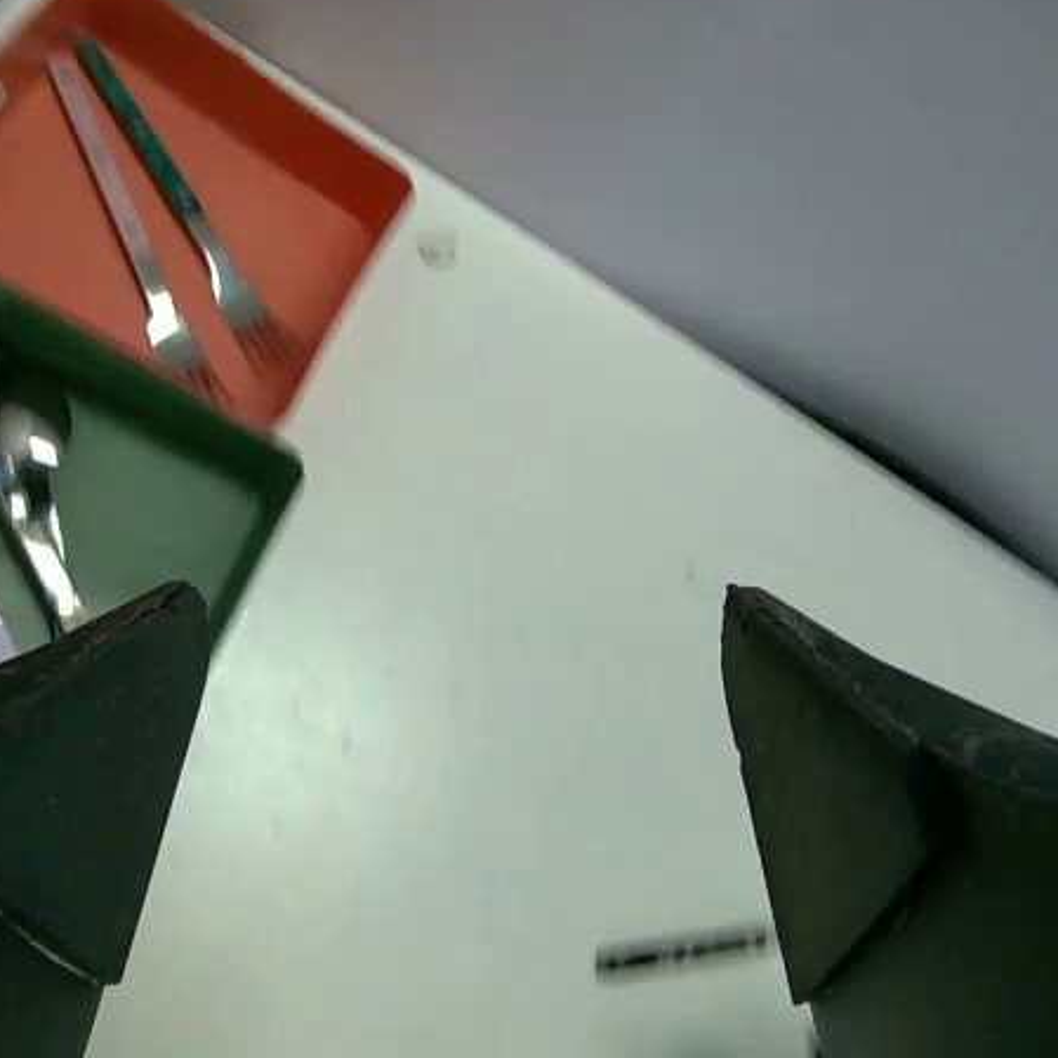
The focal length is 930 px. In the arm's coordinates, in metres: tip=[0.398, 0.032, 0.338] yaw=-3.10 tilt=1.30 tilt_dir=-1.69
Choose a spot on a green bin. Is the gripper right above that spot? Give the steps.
Green bin: pixel (229, 517)
Where the gripper would land: (112, 764)
Offset right in the image ≈ 0.038 m
Offset up in the image ≈ 0.124 m
Image right, in the arm's axes = (cos(yaw), sin(yaw)) = (cos(-3.10), sin(-3.10)) = (-0.999, -0.042)
Image up, in the arm's axes = (-sin(yaw), cos(yaw)) = (0.042, -0.999)
Move = offset right × image right + offset up × image up = 0.038 × (-0.999, -0.042) + 0.124 × (0.042, -0.999) = (-0.033, -0.125) m
Goal = tip + move = (0.398, 0.032) + (-0.033, -0.125) = (0.365, -0.093) m
Length of the move = √((-0.033)² + (-0.125)²) = 0.129 m
Lined up (within 0.02 m)? 0.129 ≥ 0.02, so no
